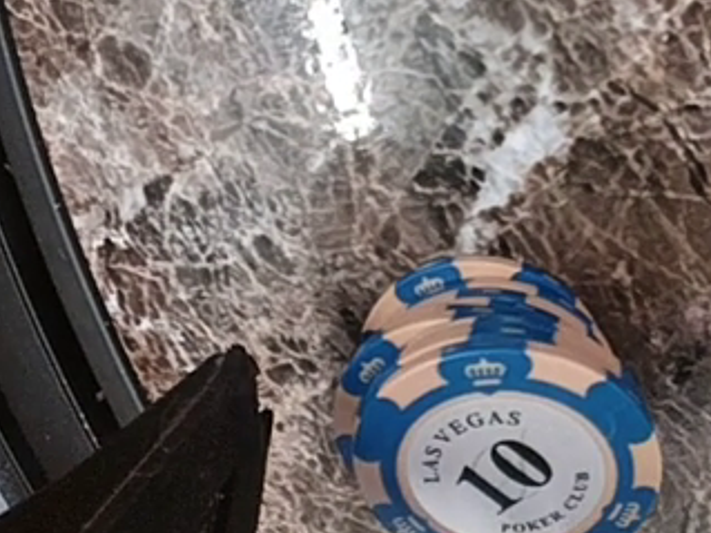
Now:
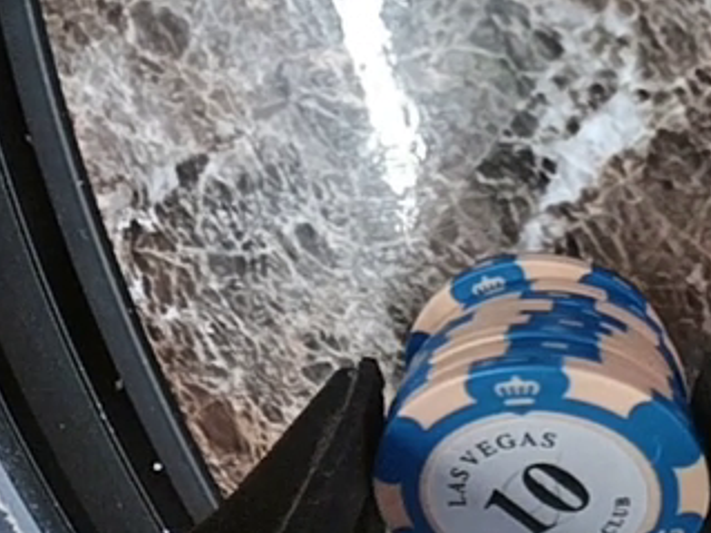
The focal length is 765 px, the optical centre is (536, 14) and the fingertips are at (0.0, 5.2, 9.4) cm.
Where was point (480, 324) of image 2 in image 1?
[428, 317]
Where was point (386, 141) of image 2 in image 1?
[331, 157]
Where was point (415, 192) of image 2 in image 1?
[359, 203]
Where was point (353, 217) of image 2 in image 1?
[304, 227]
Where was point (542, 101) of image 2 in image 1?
[469, 115]
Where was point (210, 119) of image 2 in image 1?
[173, 142]
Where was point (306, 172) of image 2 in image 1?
[261, 188]
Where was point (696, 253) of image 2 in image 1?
[619, 250]
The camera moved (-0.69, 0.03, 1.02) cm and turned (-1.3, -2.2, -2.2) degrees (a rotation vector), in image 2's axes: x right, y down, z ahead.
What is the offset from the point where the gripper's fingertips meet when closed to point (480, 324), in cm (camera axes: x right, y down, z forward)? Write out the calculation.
In image 1: (428, 317)
Lens distortion: too large to triangulate
Depth ≈ 8.7 cm
Right of the camera ≈ -0.7 cm
Down from the camera ≈ 3.7 cm
From the fingertips = (right, down, depth) − fingertips = (-0.7, 3.7, 8.7) − (0.0, 5.2, 9.4) = (-0.7, -1.5, -0.7) cm
Between the fingers? maybe
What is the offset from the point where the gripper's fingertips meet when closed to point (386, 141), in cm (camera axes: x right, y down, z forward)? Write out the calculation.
In image 1: (331, 157)
Lens distortion: too large to triangulate
Depth ≈ 10.4 cm
Right of the camera = (x − centre x) × depth / focal length = (386 − 536) × 10.4 / 765 = -2.0 cm
Down from the camera = (y − centre y) × depth / focal length = (141 − 14) × 10.4 / 765 = 1.7 cm
From the fingertips = (right, down, depth) − fingertips = (-2.0, 1.7, 10.4) − (0.0, 5.2, 9.4) = (-2.0, -3.5, 1.0) cm
Between the fingers? no
